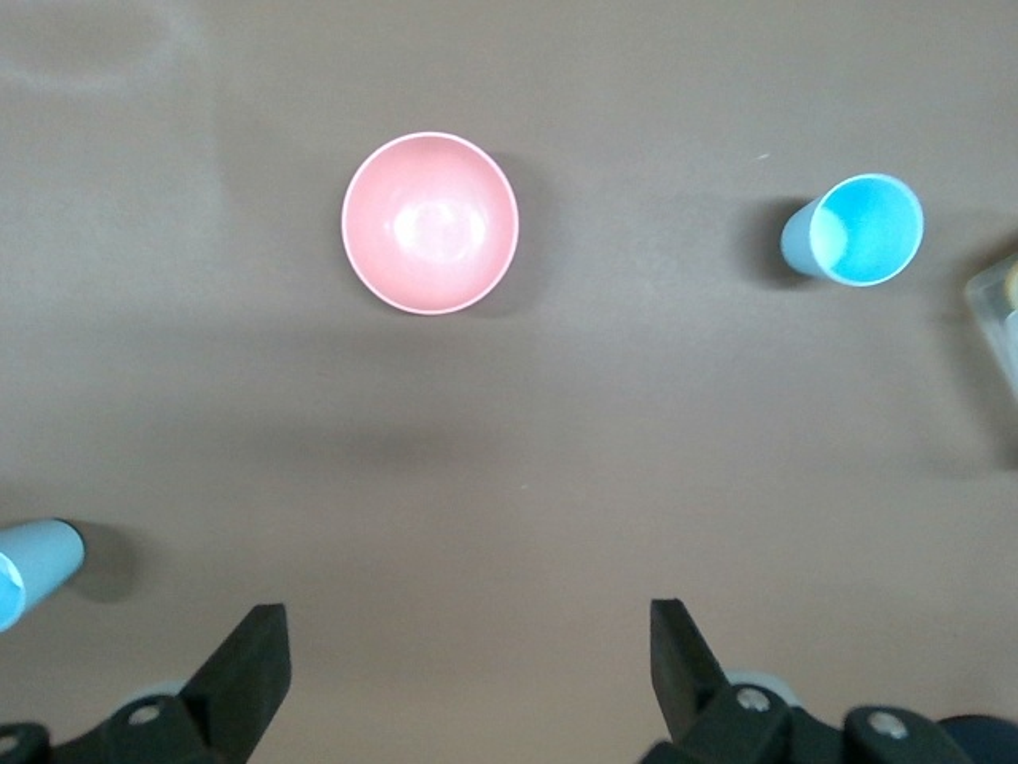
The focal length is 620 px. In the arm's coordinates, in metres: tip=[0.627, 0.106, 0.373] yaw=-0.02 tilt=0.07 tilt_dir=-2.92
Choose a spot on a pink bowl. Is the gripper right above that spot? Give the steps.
Pink bowl: at (430, 206)
Where the gripper would land: (525, 396)
Gap right in the picture ≈ -0.075 m
Gap up in the picture ≈ 0.159 m
Picture right, in the arm's axes = (cos(yaw), sin(yaw)) = (cos(-0.02), sin(-0.02)) = (1.000, -0.020)
Picture up, in the arm's axes = (-sin(yaw), cos(yaw)) = (0.020, 1.000)
Move = gap right * picture right + gap up * picture up = -0.075 * (1.000, -0.020) + 0.159 * (0.020, 1.000) = (-0.072, 0.161) m
Goal = tip + move = (0.627, 0.106) + (-0.072, 0.161) = (0.555, 0.267) m
Distance to move = sqrt((-0.072)^2 + 0.161^2) = 0.176 m
Lined up (within 0.02 m)? 0.176 >= 0.02, so no
